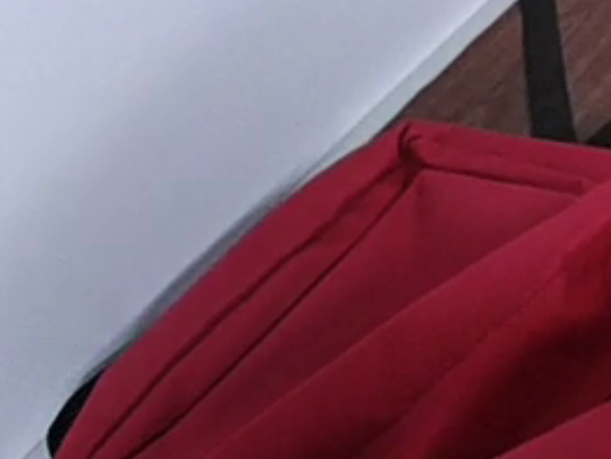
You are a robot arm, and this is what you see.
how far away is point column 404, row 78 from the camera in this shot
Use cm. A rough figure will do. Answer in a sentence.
From the lens, point column 404, row 78 is about 53cm away.
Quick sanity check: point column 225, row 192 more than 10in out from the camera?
Yes.
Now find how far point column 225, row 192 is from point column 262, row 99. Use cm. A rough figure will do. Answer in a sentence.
The estimated distance from point column 225, row 192 to point column 262, row 99 is 6cm.
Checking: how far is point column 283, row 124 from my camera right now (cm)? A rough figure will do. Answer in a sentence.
The distance from the camera to point column 283, row 124 is 50cm.
